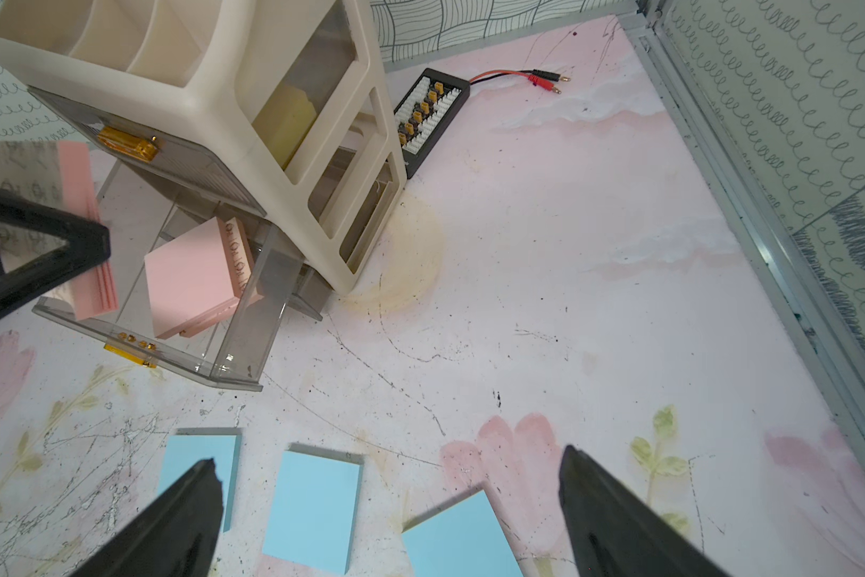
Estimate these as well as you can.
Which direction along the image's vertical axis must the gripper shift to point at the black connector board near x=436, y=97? up
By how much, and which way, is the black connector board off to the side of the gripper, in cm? right by 5.9
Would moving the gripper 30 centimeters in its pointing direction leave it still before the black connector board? Yep
